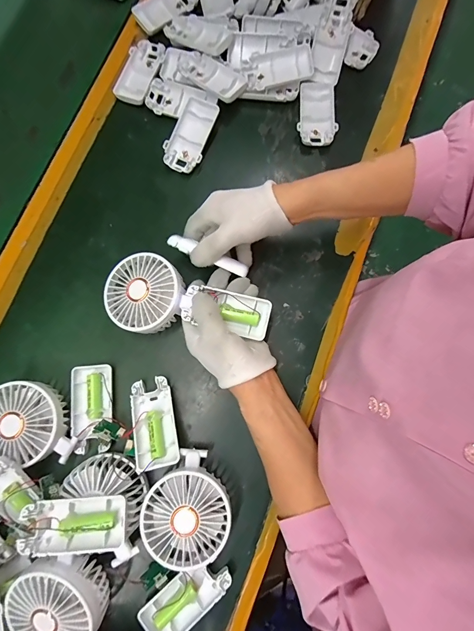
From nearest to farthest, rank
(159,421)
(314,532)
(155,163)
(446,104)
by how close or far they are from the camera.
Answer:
1. (314,532)
2. (159,421)
3. (155,163)
4. (446,104)

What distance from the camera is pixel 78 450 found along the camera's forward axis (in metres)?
0.36

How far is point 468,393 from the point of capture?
0.21 m

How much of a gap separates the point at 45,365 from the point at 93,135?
1.024ft

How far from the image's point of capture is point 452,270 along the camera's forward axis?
0.25m

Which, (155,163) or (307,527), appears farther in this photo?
(155,163)

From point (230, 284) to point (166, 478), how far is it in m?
0.21

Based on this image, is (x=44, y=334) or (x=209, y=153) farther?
(x=209, y=153)

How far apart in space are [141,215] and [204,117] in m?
0.15

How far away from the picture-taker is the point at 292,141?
441mm

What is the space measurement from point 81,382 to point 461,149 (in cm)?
45.2

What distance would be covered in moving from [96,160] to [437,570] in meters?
0.53

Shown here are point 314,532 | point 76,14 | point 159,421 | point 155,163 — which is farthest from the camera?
point 76,14

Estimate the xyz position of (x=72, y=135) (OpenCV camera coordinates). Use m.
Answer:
(-0.222, -0.243, 0.439)

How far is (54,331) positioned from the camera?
1.299 feet

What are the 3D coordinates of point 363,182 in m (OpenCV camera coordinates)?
(0.126, -0.132, 0.324)

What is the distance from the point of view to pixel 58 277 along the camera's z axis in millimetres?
410

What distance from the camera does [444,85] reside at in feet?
4.05

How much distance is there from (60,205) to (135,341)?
0.679 ft

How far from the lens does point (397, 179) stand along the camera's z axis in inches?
12.64

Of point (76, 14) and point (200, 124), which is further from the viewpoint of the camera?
point (76, 14)

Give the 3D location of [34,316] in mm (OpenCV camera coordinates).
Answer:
(-249, 1, 401)

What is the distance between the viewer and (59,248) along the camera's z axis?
416mm
